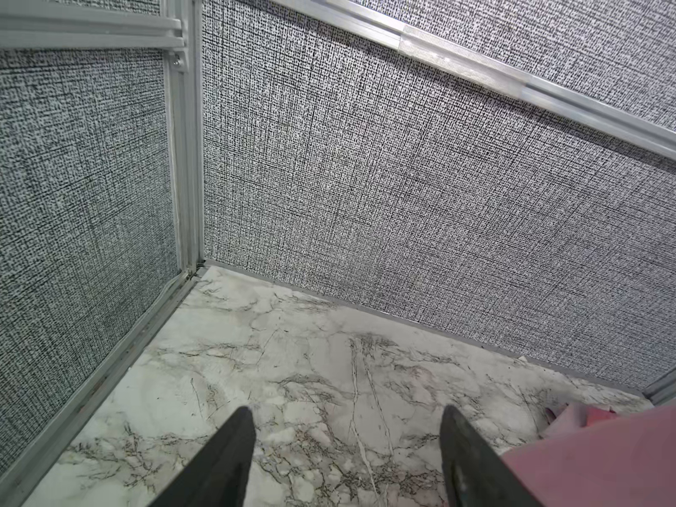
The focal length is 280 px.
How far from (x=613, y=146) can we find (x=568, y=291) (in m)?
0.294

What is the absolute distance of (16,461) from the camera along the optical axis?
0.356 m

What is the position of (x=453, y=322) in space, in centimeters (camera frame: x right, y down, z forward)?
(28.5, 15.9, 68.5)

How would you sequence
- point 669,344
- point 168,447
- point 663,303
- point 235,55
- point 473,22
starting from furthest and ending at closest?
point 669,344
point 663,303
point 235,55
point 473,22
point 168,447

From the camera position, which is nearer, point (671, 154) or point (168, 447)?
point (168, 447)

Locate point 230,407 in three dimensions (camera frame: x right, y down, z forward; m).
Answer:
(-0.159, 0.214, 0.419)

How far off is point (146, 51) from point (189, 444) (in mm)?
499

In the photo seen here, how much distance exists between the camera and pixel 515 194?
0.517m

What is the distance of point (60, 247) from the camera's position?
1.150 ft

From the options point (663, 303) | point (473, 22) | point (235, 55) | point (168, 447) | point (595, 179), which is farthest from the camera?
point (663, 303)

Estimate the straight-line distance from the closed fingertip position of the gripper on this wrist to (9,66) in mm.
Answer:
390

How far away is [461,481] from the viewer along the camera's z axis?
2.95 inches

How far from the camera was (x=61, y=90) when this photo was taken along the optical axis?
30.6 centimetres

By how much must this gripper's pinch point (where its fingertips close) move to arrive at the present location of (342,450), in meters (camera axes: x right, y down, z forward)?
(0.007, 0.221, 0.323)

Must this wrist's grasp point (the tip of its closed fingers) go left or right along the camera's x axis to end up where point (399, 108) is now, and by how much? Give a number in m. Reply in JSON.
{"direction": "right", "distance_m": 0.100}

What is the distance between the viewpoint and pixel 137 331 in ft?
1.701

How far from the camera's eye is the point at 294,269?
66.1cm

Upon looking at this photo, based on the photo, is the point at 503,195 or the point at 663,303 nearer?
the point at 503,195

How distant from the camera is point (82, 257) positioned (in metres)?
0.384

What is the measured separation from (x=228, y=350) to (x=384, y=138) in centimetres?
43.4

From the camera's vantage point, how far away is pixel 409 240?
0.593 meters

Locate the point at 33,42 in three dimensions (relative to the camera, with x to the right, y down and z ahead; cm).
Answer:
(-26.1, -16.9, 25.5)

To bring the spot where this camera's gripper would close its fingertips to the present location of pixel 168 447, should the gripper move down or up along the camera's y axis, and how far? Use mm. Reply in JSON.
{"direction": "down", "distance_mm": 181}

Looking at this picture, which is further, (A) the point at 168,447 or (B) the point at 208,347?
(B) the point at 208,347

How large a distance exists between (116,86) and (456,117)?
482 millimetres

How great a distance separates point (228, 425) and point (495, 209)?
57.9cm

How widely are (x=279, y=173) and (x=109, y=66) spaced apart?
0.868 feet
